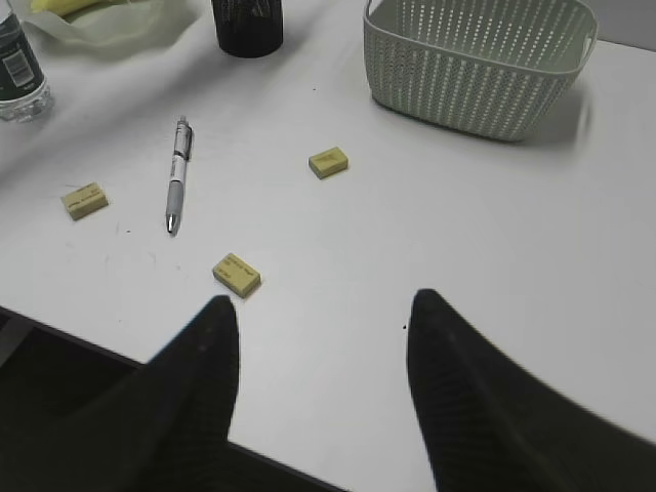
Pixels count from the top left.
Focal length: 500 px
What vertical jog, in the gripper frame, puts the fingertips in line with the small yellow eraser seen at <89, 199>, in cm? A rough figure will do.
It's 8 centimeters down.
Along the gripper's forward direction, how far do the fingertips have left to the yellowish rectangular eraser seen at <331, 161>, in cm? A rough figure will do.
34 centimeters more.
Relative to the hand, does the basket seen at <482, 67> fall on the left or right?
Going by the photo, right.
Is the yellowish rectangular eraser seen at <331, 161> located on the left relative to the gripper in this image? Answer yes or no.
No.
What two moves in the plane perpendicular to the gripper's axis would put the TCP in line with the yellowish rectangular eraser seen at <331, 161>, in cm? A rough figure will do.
It's 1 centimeter right and 6 centimeters down.
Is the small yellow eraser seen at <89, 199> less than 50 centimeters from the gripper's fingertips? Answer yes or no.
Yes.
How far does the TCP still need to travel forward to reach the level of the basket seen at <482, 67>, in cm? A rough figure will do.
Approx. 35 centimeters.
